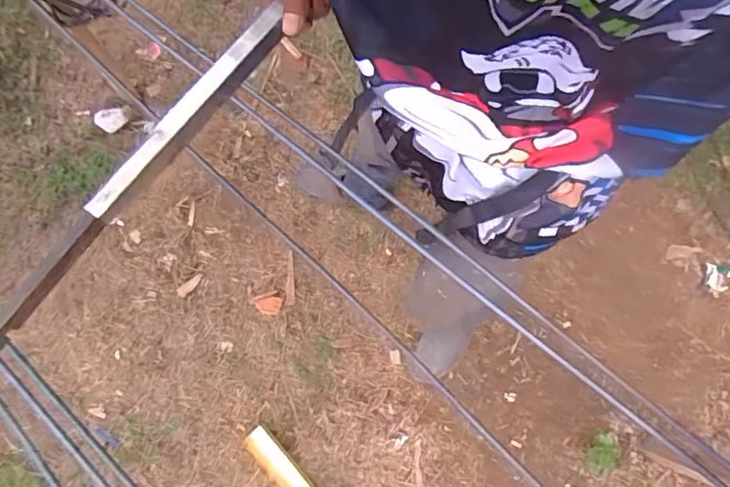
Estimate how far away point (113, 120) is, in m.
1.456
